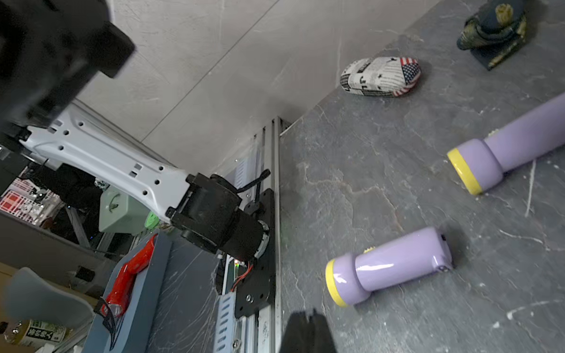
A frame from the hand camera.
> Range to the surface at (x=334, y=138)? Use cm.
53.6cm.
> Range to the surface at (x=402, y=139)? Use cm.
41.9cm.
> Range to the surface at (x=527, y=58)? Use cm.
33.1cm.
